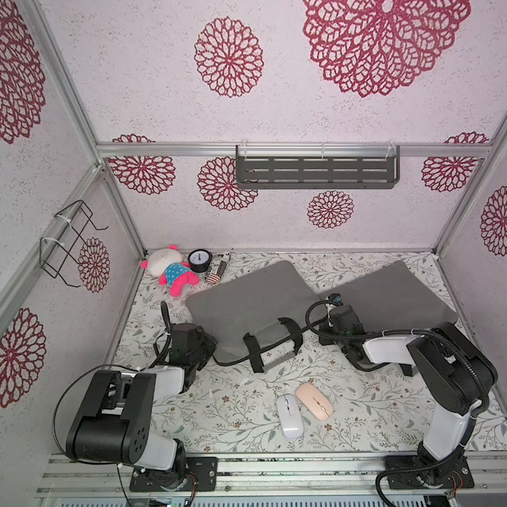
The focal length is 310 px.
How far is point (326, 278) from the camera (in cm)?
115.6
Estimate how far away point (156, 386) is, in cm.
50.8
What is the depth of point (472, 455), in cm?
79.1
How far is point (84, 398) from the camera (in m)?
0.469
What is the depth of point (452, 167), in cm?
101.5
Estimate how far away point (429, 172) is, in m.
1.032
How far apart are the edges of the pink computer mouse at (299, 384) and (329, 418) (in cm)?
12.1
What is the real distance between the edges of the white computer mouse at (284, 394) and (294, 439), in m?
0.112
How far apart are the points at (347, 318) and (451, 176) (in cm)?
65.0
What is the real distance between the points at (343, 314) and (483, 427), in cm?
48.8
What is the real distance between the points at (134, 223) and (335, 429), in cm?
97.2
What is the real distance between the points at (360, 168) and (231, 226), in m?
0.503
